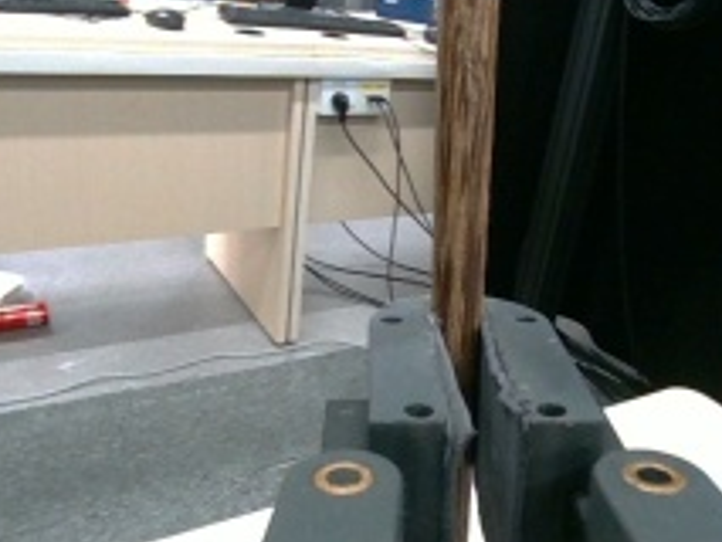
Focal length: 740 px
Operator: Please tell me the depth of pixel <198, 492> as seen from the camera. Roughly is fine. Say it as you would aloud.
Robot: One hundred thirty-eight centimetres.
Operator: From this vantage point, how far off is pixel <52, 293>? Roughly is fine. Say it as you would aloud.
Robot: Two hundred two centimetres.
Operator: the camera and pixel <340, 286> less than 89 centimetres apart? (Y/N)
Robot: N.
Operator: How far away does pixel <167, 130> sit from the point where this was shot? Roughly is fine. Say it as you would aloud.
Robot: One hundred fifty-one centimetres.
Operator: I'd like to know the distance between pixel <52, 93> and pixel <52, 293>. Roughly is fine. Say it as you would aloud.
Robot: Eighty centimetres.
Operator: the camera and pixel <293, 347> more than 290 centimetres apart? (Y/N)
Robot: N.
